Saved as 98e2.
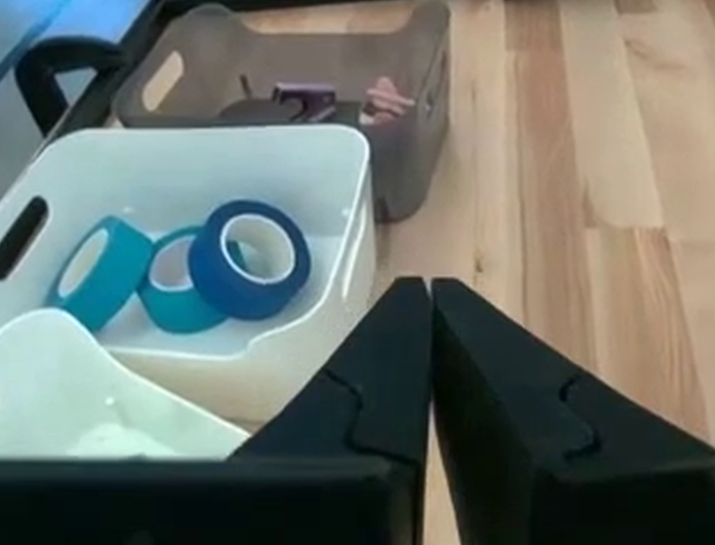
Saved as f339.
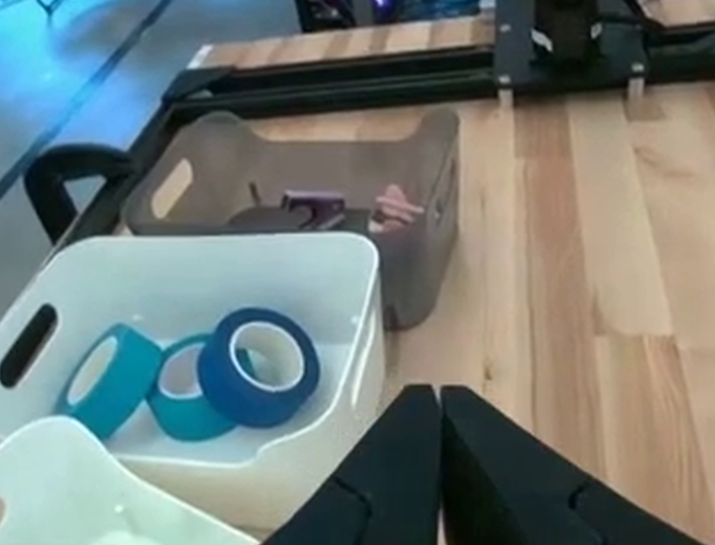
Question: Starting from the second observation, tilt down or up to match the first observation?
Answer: Down

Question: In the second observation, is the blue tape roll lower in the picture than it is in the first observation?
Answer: Yes

